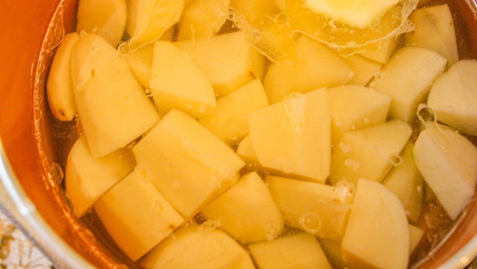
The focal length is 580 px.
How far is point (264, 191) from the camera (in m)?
0.22
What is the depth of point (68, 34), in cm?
25.2
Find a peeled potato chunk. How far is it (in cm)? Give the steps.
Position in the image: (108, 97)
Opposite edges: (86, 35), (125, 145)
Span in pixels = √((125 - 86)² + (145 - 35)²) = 117 px
Actual span ≈ 4.6 cm
Depth = focal length × actual span / span in pixels = 580 × 4.6 / 117 = 22.8 cm
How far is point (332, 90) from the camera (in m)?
0.23
